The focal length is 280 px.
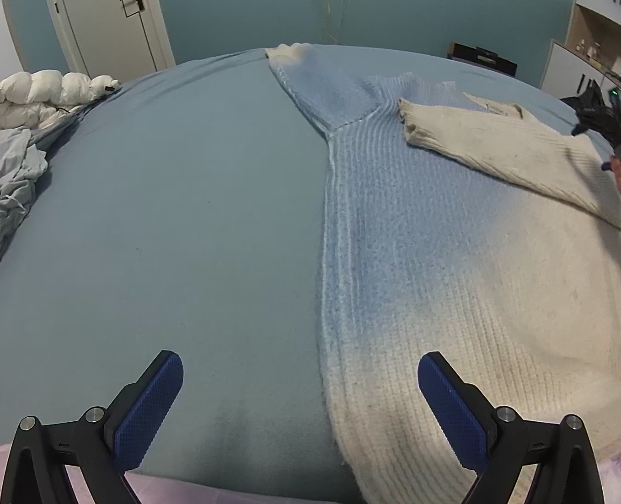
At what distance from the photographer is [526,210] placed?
0.260m

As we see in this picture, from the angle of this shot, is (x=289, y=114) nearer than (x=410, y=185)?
No

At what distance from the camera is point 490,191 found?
0.276 meters

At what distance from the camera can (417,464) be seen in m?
0.123

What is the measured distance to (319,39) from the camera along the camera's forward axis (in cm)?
126.8

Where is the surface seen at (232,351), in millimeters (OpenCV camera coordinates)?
(-58, 73, 192)

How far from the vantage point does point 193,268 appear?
0.778ft

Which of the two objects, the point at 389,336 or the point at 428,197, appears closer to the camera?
the point at 389,336

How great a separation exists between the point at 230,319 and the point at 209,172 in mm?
191

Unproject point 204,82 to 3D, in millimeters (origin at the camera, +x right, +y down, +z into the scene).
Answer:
(-230, -383, 514)

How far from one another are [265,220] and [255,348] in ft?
0.402

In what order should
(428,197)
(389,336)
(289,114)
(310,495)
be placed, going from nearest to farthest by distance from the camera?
(310,495) < (389,336) < (428,197) < (289,114)

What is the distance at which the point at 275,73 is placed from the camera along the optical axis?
1.629ft

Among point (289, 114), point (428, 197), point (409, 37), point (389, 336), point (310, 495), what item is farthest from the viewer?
point (409, 37)

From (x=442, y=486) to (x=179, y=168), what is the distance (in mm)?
413

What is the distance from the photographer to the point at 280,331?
200 mm

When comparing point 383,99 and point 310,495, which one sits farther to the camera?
point 383,99

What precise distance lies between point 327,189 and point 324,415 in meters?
0.206

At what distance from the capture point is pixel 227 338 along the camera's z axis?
0.652ft

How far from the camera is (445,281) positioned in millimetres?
211

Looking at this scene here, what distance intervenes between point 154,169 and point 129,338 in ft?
0.778

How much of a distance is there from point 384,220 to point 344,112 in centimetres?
17.5

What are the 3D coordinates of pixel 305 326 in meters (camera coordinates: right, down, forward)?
(-0.003, 0.054, 0.201)
